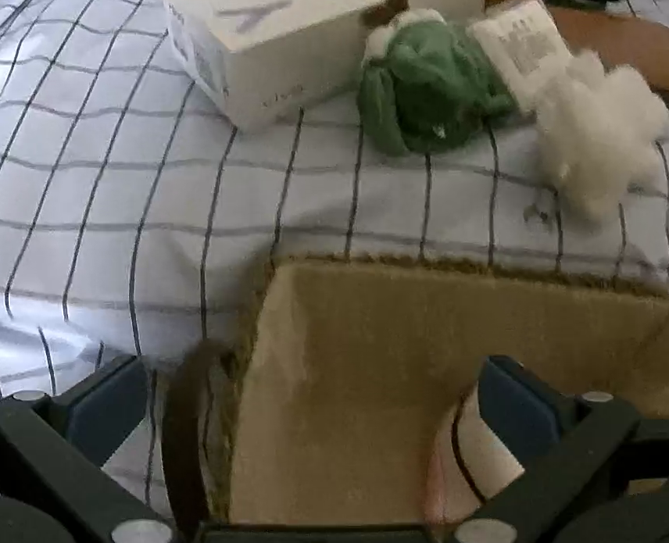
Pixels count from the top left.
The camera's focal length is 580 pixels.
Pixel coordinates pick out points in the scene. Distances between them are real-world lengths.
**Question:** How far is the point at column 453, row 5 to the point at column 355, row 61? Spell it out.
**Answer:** Seven centimetres

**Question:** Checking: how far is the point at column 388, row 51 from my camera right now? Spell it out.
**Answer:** Twenty-seven centimetres

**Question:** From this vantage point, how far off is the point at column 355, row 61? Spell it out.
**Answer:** Thirty centimetres

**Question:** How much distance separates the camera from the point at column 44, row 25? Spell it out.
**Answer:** Thirty-four centimetres

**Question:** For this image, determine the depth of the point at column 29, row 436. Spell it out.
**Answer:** Eight centimetres

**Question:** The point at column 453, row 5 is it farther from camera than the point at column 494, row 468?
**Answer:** Yes

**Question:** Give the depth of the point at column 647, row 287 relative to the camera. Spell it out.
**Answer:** Twenty-seven centimetres

